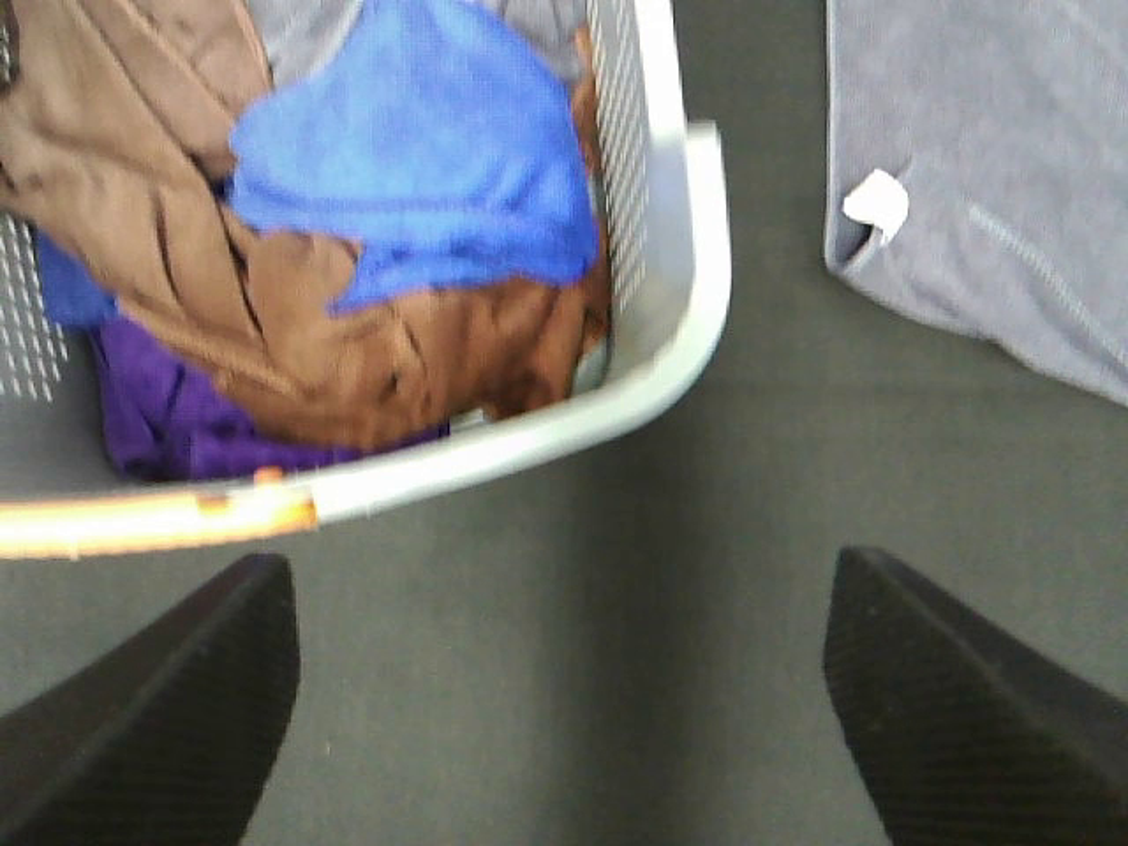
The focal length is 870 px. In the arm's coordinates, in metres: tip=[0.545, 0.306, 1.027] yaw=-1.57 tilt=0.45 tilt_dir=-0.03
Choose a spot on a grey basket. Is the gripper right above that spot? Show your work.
Grey basket: pixel (697, 265)
Where the gripper would land: (537, 503)
Error right in the picture ≈ 0.040 m
Error up in the picture ≈ 0.074 m
Picture right, in the arm's axes = (cos(yaw), sin(yaw)) = (cos(-1.57), sin(-1.57)) = (0.001, -1.000)
Picture up, in the arm's axes = (-sin(yaw), cos(yaw)) = (1.000, 0.001)
Move = error right × picture right + error up × picture up = 0.040 × (0.001, -1.000) + 0.074 × (1.000, 0.001) = (0.074, -0.040) m
Goal = tip + move = (0.545, 0.306) + (0.074, -0.040) = (0.619, 0.266) m
Distance to move = √(0.074² + (-0.040)²) = 0.084 m
Lined up (within 0.02 m)? 0.084 ≥ 0.02, so no
